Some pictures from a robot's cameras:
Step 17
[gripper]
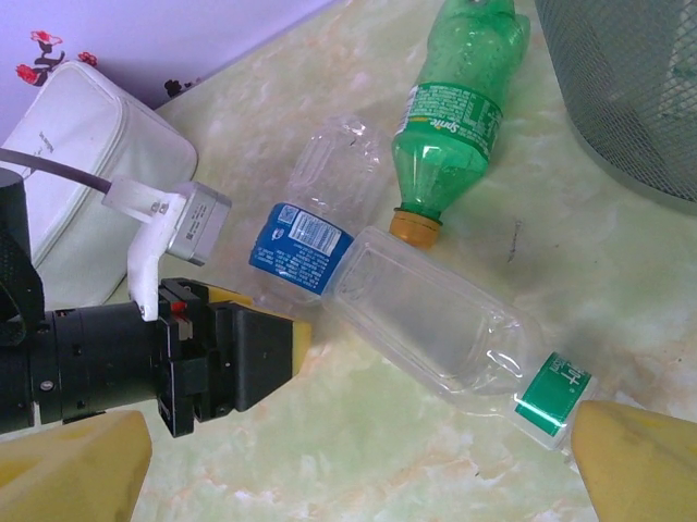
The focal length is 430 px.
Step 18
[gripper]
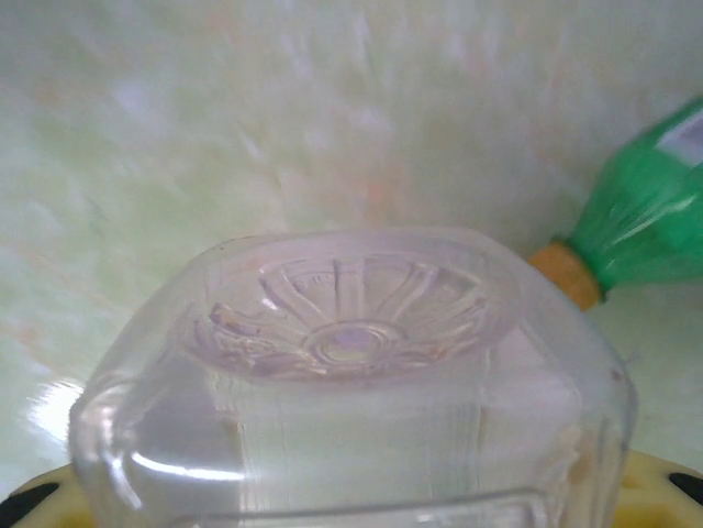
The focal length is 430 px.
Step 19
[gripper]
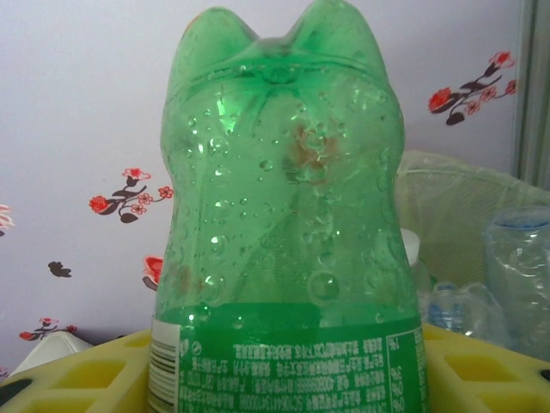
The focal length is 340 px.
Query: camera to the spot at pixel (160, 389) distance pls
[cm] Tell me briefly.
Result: Maybe 6.6 cm.
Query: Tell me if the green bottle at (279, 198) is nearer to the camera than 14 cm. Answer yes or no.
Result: Yes.
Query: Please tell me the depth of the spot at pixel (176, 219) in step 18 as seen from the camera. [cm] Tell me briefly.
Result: Roughly 20.5 cm.
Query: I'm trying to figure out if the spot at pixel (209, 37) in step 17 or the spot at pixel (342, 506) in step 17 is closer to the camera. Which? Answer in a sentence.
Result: Pretty sure it's the spot at pixel (342, 506) in step 17.
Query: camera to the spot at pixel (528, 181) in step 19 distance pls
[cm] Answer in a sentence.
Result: It's 48.5 cm away.
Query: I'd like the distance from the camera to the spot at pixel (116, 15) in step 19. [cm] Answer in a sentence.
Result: It's about 32.6 cm away.
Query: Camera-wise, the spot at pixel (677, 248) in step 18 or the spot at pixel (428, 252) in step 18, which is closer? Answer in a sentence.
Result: The spot at pixel (677, 248) in step 18 is nearer.
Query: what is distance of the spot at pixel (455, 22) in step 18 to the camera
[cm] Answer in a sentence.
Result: That's 20.4 cm.
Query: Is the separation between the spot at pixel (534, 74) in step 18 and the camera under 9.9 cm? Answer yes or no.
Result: No.
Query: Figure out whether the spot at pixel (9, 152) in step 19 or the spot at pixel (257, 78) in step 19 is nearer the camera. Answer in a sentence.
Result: The spot at pixel (257, 78) in step 19 is closest.
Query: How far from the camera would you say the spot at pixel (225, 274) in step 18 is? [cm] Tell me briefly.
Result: 20.0 cm from the camera.
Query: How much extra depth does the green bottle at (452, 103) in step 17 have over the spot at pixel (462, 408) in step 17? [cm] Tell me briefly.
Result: 4.0 cm behind.
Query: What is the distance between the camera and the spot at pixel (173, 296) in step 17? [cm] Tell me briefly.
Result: Looks like 23.2 cm.
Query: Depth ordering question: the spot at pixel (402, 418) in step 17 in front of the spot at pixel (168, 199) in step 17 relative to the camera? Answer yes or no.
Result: No.
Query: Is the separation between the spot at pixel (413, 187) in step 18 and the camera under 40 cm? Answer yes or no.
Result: Yes.
